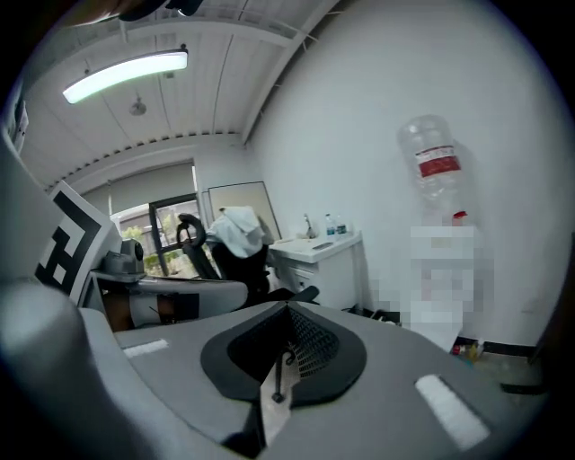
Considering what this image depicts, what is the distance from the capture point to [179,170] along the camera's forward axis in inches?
70.04

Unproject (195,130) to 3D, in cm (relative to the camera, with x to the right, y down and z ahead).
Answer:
(-149.4, -160.6, 163.3)

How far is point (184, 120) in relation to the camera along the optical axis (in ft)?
4.398

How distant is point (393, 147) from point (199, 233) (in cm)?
111.1

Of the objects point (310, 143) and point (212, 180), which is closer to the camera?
point (310, 143)

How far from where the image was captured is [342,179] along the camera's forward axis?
95.8 cm

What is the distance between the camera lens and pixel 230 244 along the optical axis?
0.815 meters

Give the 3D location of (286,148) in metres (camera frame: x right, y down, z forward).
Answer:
(-0.027, -0.947, 1.430)

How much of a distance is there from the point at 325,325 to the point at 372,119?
107.6 cm

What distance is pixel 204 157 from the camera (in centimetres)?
184.2

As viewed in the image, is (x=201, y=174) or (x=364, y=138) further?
(x=201, y=174)

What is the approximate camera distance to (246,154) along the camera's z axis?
2203mm

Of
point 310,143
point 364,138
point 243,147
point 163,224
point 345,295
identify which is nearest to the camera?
point 364,138

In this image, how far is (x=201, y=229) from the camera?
527 mm

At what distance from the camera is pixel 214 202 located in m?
1.704

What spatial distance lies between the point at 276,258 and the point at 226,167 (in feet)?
5.818

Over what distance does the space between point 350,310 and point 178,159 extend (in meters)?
2.970

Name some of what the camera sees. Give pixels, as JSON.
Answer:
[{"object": "bottle", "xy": [435, 166]}]
